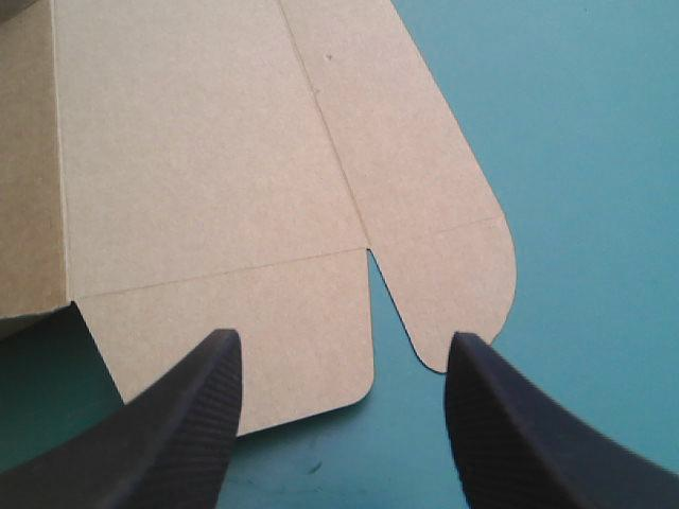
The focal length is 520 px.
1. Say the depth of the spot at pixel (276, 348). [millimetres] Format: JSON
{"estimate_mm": 302}
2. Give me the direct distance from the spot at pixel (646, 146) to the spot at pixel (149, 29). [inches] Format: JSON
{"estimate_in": 16.3}
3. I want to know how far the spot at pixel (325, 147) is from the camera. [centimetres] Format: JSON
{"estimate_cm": 39.9}
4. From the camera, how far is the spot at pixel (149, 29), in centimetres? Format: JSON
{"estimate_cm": 45.3}
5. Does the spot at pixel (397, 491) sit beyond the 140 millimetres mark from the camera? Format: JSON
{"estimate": true}
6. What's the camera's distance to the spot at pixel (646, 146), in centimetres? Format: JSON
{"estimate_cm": 40.4}
